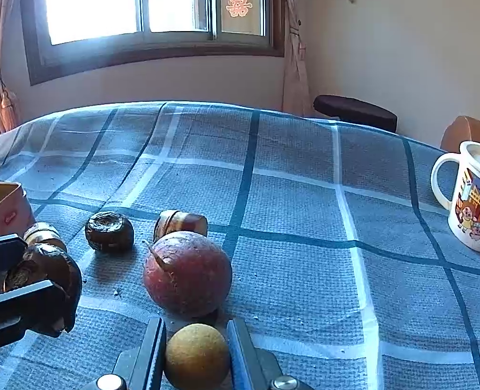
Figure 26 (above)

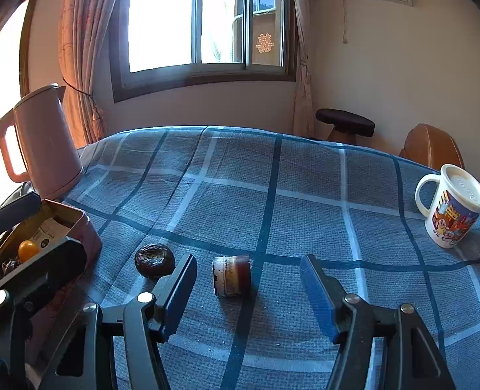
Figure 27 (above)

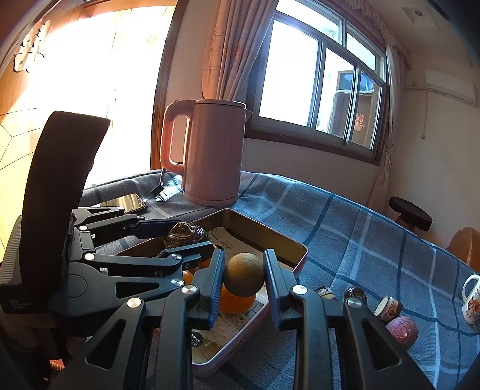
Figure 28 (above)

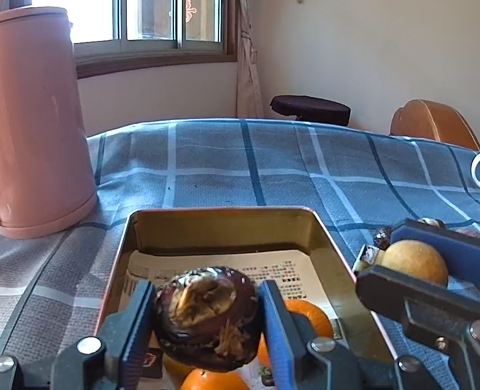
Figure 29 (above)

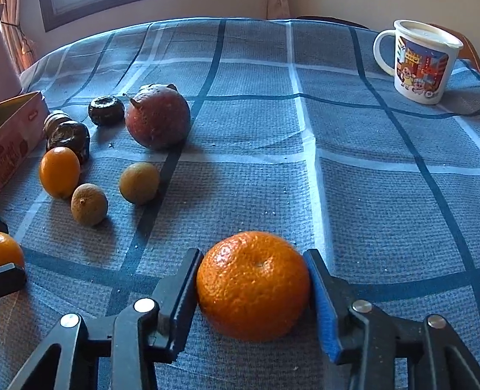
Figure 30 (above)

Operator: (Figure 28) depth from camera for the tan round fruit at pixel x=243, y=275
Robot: 9.8 cm.
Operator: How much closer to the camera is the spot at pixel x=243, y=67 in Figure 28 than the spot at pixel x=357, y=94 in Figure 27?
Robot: 95.9 cm.
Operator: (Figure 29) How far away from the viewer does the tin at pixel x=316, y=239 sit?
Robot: 23.0 cm.
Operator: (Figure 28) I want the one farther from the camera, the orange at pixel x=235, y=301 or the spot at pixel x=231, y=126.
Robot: The spot at pixel x=231, y=126.
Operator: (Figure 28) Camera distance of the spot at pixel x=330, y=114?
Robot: 138.2 cm.
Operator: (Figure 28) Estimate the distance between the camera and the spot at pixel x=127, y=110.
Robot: 83.2 cm.
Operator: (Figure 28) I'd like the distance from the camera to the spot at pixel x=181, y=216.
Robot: 32.1 cm.
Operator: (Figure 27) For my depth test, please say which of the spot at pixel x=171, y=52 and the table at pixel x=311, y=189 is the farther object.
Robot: The spot at pixel x=171, y=52.
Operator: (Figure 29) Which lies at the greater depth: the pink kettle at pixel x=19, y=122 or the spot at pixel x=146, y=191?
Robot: The spot at pixel x=146, y=191.
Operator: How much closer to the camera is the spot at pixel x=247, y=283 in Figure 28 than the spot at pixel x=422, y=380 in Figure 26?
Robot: 3.0 cm.
